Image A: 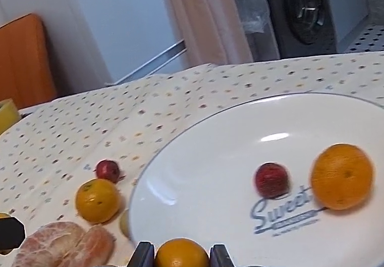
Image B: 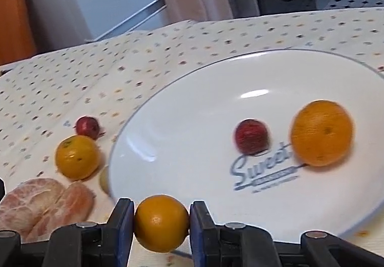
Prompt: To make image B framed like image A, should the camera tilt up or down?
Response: up

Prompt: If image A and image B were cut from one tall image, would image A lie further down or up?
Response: up

